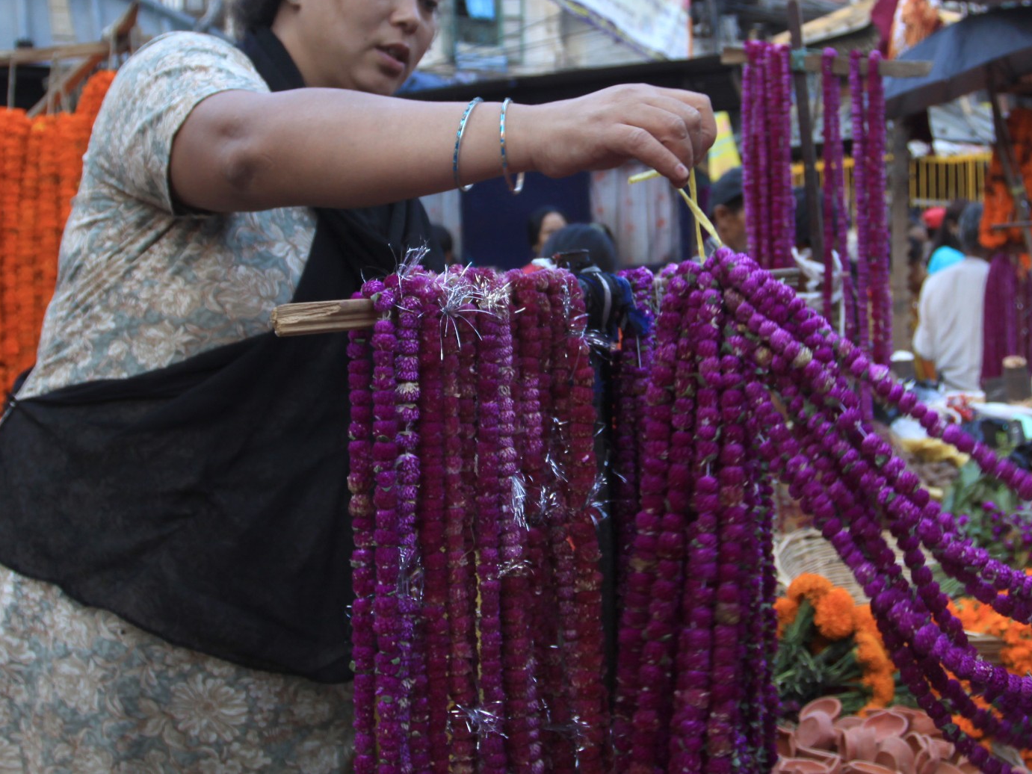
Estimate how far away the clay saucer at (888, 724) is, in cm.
192.3
